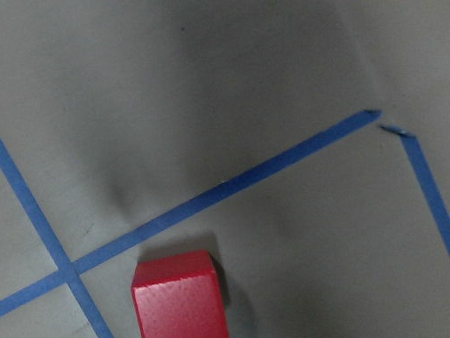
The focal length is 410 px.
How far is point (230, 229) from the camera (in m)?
0.271
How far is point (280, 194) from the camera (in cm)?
26.7
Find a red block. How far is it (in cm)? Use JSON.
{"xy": [177, 293], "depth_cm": 22.7}
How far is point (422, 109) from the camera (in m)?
0.259
